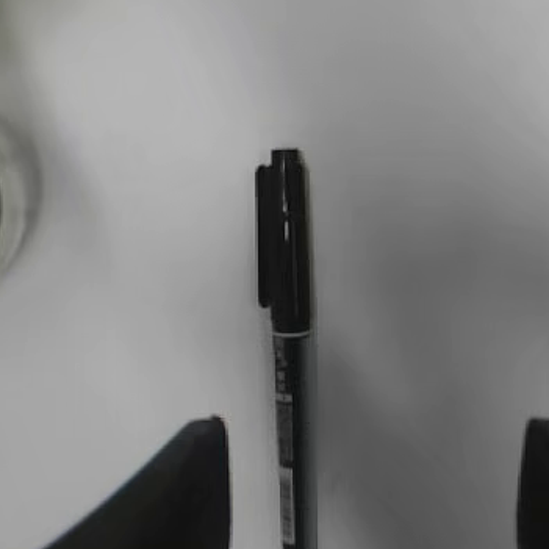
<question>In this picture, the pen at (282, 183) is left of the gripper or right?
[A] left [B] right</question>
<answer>A</answer>
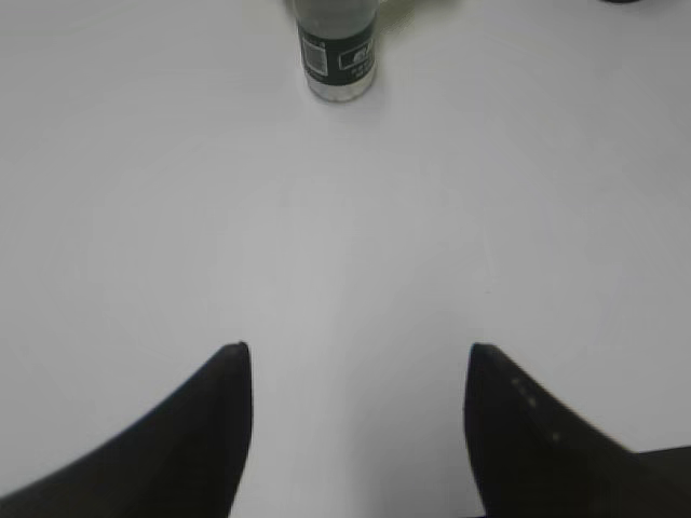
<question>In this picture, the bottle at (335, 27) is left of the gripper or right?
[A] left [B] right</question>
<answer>A</answer>
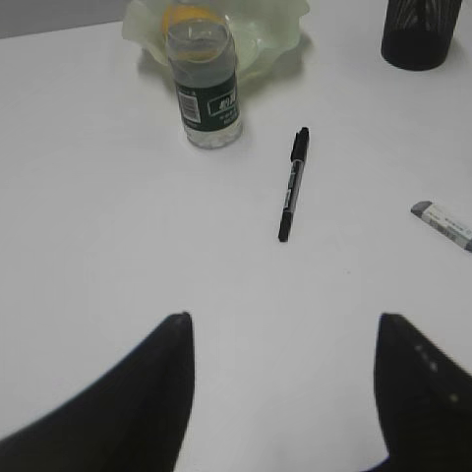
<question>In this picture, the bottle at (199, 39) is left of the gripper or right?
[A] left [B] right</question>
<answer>A</answer>
